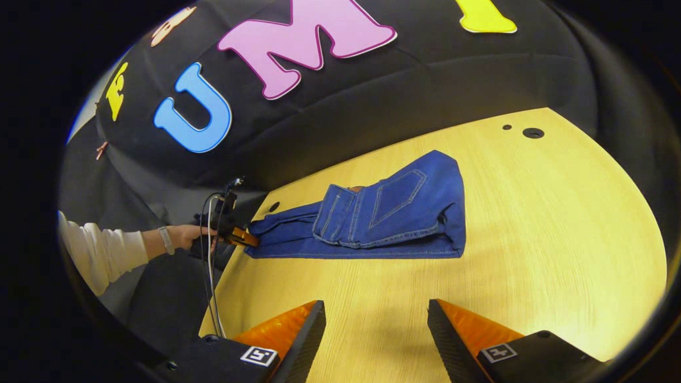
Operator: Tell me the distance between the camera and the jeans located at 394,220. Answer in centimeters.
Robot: 36.6 cm.
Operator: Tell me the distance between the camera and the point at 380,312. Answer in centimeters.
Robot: 25.3 cm.
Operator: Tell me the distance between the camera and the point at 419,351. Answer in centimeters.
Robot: 17.4 cm.
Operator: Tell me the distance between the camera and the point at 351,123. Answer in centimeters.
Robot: 56.6 cm.
